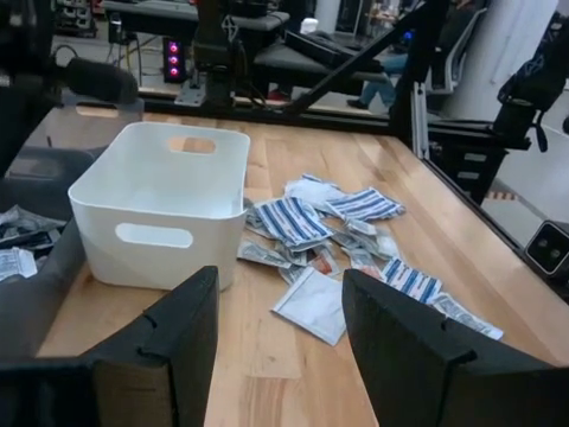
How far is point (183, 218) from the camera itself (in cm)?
26.8

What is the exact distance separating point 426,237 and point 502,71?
12.254 feet

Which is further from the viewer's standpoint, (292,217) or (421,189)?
(421,189)

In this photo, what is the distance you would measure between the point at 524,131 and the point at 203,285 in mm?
932

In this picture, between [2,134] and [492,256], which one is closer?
[2,134]

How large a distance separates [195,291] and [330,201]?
41.9 centimetres

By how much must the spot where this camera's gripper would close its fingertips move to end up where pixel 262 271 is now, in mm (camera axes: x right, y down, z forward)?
(-21, 34, 250)

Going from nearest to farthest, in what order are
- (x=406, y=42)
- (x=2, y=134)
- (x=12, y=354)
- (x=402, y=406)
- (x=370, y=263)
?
1. (x=402, y=406)
2. (x=12, y=354)
3. (x=2, y=134)
4. (x=370, y=263)
5. (x=406, y=42)

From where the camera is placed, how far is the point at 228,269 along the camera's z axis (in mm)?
305

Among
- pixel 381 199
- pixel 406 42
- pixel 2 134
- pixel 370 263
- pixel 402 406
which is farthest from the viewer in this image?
pixel 406 42

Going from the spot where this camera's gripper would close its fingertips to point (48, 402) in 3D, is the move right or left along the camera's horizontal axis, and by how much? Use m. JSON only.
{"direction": "left", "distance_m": 0.022}

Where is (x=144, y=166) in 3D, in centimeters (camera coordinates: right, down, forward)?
(-16.2, -5.4, 42.9)

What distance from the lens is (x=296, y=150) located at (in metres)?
0.652

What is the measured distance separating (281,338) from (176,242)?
0.111 meters

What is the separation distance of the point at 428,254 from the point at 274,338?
8.77 inches

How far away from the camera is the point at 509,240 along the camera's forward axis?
48.1cm

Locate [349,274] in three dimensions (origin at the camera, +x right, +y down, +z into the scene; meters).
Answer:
(0.017, 0.017, 0.105)

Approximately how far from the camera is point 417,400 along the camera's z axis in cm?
7.1

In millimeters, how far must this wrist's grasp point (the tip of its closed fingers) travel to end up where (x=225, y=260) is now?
192

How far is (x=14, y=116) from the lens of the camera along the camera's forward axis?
27.3cm

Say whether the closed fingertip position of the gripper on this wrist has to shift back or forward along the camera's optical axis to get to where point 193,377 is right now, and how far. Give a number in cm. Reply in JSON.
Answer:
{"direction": "back", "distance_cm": 3.5}

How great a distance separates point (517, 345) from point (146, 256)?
0.315 meters

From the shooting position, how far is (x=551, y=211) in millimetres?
2260

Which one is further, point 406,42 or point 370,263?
point 406,42

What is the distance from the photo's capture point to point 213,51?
669 mm

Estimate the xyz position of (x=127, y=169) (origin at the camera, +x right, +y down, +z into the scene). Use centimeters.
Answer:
(-17.4, -4.9, 41.0)

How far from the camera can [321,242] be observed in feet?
1.294
